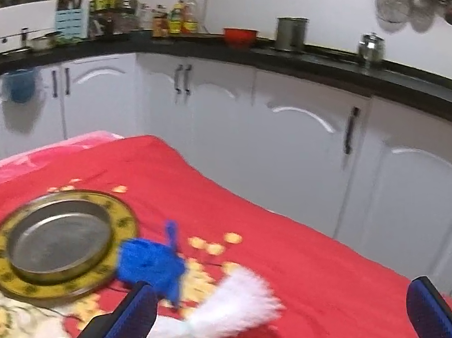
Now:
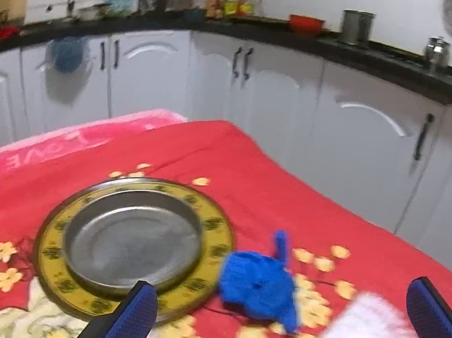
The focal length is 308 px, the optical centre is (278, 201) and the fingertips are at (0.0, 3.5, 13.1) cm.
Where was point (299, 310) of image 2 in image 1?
[184, 287]
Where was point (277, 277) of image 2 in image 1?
[163, 258]
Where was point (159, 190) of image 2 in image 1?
[84, 199]
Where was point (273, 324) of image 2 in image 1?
[163, 299]
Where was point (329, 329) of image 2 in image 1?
[206, 301]
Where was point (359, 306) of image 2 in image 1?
[231, 280]
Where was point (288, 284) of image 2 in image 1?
[175, 265]
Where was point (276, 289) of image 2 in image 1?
[161, 268]
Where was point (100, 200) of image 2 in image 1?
[36, 210]
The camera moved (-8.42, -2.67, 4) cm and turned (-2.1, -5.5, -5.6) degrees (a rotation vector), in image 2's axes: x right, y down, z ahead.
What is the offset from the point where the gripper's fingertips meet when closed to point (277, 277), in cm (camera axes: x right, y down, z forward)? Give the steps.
In image 1: (163, 258)
Lens distortion: too large to triangulate
Estimated depth: about 23.8 cm
Right of the camera = (x - centre x) * depth / focal length = (277 - 278) * 23.8 / 308 = -0.1 cm
Down from the camera = (y - centre y) * depth / focal length = (277 - 201) * 23.8 / 308 = 5.9 cm
From the fingertips = (right, down, depth) - fingertips = (-0.1, 5.9, 23.8) - (0.0, 3.5, 13.1) = (-0.1, 2.4, 10.7) cm
If I closed now, would that point be between the fingertips? no
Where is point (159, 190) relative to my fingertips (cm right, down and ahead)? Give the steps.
In image 1: (84, 199)
Lens distortion: too large to triangulate
Estimated depth: about 31.6 cm
Right of the camera: about -12.8 cm
Down from the camera: about -1.2 cm
From the fingertips = (right, down, depth) - fingertips = (-12.8, -1.2, 31.6) - (0.0, 3.5, 13.1) = (-12.8, -4.7, 18.5) cm
If I closed now, would that point be between the fingertips? no
